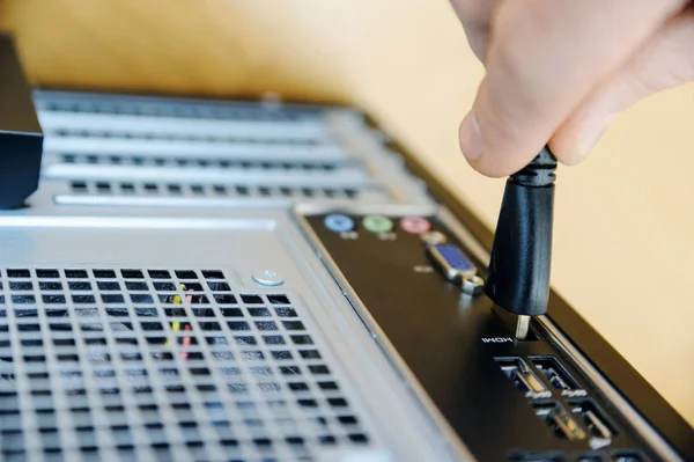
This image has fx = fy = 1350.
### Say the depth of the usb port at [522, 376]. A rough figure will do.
30 centimeters.

